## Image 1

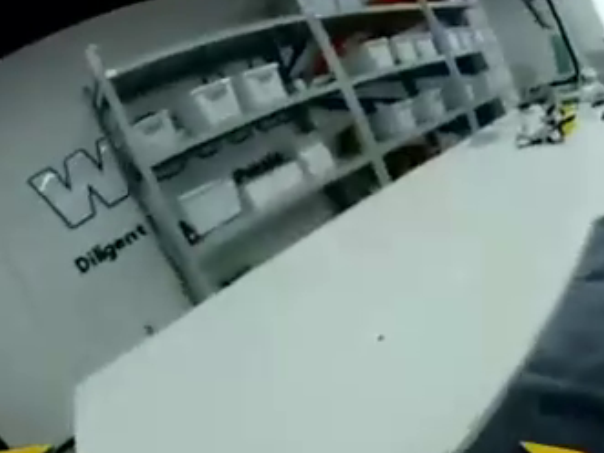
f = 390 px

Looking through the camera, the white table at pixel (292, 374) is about 0.5 m away.
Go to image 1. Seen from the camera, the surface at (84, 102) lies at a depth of 2.2 m.
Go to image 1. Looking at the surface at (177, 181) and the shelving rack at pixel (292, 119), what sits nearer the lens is the surface at (177, 181).
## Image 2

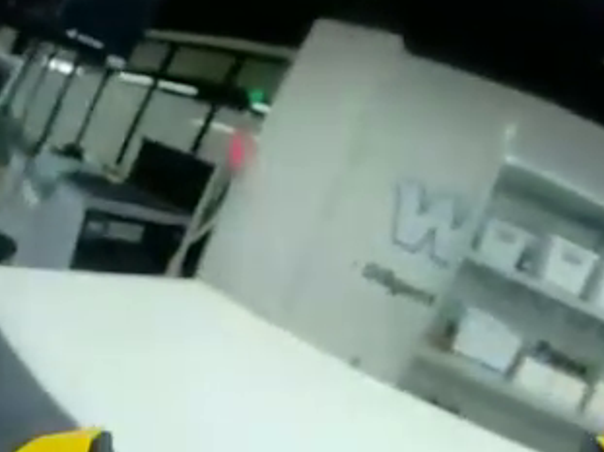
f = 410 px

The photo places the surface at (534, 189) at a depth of 2.1 m.
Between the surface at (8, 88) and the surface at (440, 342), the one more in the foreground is the surface at (8, 88).
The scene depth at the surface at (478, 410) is 2.2 m.
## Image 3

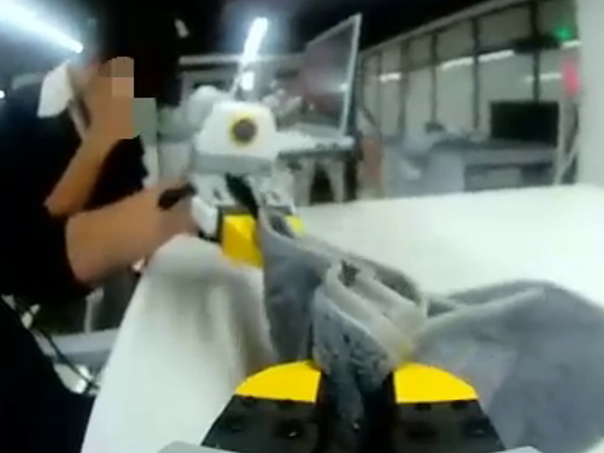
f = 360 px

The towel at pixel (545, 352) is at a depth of 0.2 m.
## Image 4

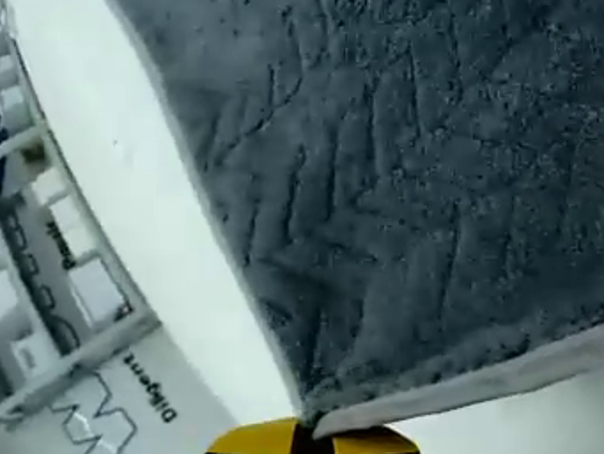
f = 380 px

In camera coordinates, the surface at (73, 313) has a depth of 2.2 m.
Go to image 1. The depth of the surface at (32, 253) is 2.0 m.
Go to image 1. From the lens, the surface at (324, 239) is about 1.0 m away.
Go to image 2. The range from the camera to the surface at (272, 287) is 2.8 m.
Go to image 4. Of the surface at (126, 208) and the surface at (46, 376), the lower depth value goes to the surface at (126, 208).
